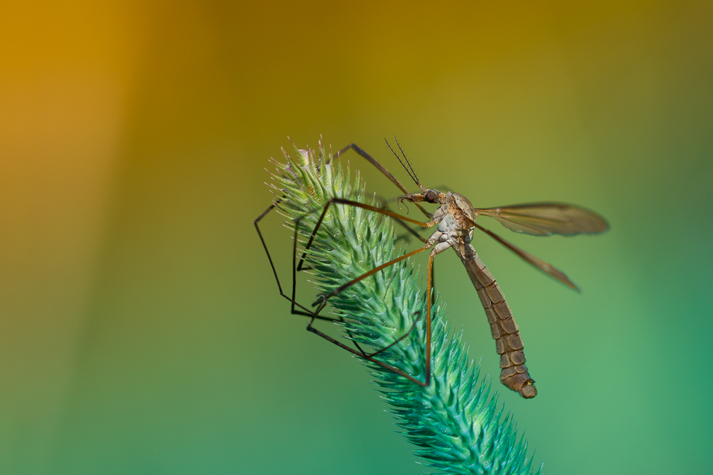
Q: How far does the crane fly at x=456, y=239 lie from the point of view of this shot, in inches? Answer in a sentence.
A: Its depth is about 2.2 in.
